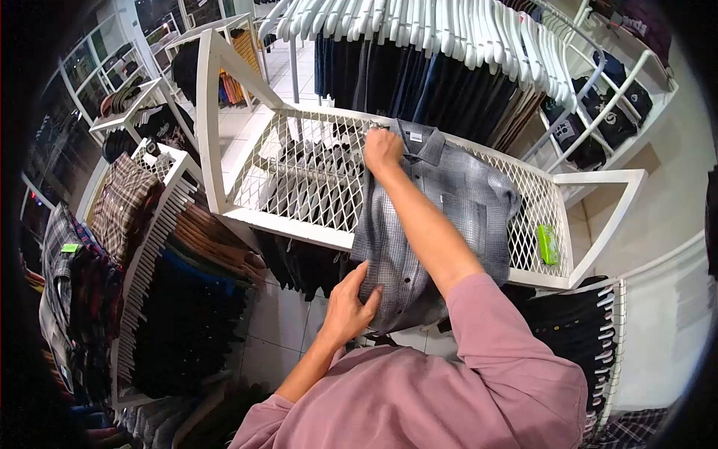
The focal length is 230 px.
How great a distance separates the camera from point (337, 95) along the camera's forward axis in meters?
1.347

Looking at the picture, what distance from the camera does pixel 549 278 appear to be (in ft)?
1.533

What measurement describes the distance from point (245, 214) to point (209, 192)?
10.1cm

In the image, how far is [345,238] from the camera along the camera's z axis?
0.454 meters

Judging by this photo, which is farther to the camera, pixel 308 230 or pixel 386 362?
pixel 308 230

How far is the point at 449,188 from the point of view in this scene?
0.513 metres

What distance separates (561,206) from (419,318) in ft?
1.923

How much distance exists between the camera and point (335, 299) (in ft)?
1.198

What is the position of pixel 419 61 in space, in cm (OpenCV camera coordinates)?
(27.0, -92.7, 106.3)

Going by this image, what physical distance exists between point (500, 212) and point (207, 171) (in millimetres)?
657

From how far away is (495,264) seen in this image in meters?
0.460

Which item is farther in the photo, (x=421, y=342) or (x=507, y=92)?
(x=421, y=342)

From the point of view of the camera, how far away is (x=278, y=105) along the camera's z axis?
0.584 meters

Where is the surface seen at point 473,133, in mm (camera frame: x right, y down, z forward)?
(712, -629, 1418)

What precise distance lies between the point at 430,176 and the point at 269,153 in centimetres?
40.4

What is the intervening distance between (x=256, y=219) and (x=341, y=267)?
10.17 inches

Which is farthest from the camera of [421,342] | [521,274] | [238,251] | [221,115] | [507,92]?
[221,115]

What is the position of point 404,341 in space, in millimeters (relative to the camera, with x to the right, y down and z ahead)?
(217, 794, 1397)

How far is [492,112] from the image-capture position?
4.083ft

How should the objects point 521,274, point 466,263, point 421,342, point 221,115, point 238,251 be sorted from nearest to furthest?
point 466,263
point 521,274
point 238,251
point 421,342
point 221,115

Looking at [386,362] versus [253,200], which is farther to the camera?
[253,200]

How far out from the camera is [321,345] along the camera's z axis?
336mm

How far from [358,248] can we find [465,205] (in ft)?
0.827
